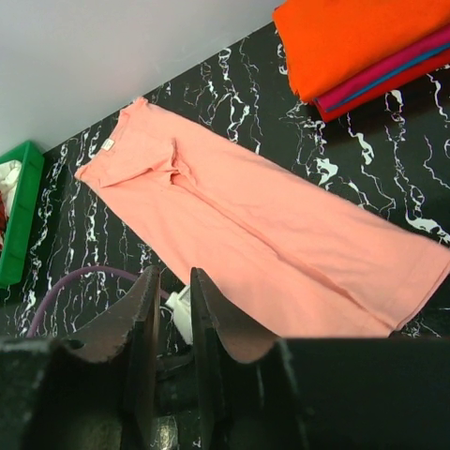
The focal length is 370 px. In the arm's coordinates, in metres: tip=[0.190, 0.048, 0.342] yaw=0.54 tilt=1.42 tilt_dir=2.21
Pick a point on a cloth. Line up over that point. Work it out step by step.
Cloth: pixel (315, 266)
Going straight down, the gripper lands at: (350, 373)
Offset right in the image ~ -0.013 m
Offset up in the image ~ 0.124 m
Image right, in the arm's axes = (cos(yaw), sin(yaw)) = (cos(0.54), sin(0.54)) = (0.858, 0.514)
Image up, in the arm's axes = (-sin(yaw), cos(yaw)) = (-0.514, 0.858)
Move = offset right * image right + offset up * image up = -0.013 * (0.858, 0.514) + 0.124 * (-0.514, 0.858) = (-0.075, 0.100) m
New position = tip + move = (0.190, 0.048) + (-0.075, 0.100) = (0.115, 0.148) m
Length of the move = sqrt((-0.075)**2 + 0.100**2) = 0.125 m
Lined up before moving (within 0.02 m)? 0.125 >= 0.02, so no
